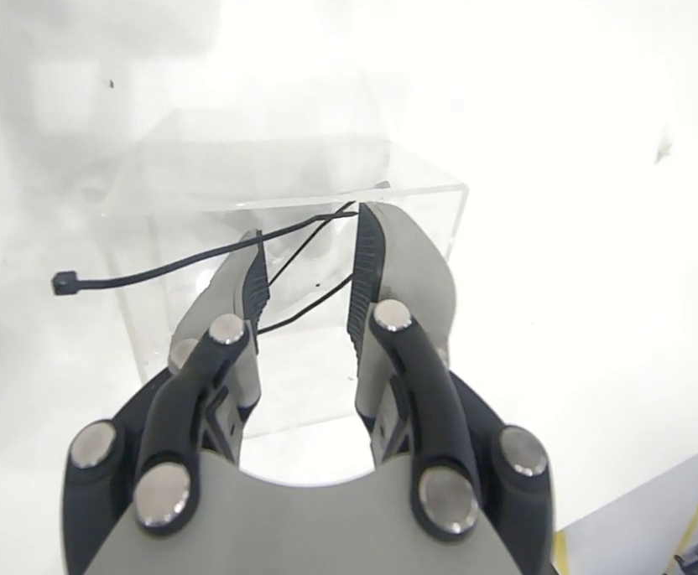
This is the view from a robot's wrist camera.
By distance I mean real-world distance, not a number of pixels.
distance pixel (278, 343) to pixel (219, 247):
6.0 cm
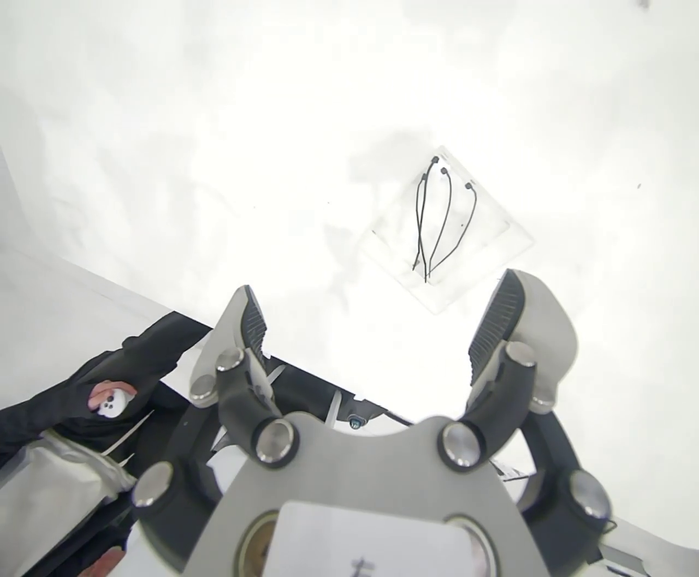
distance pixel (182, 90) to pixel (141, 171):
10.0 cm
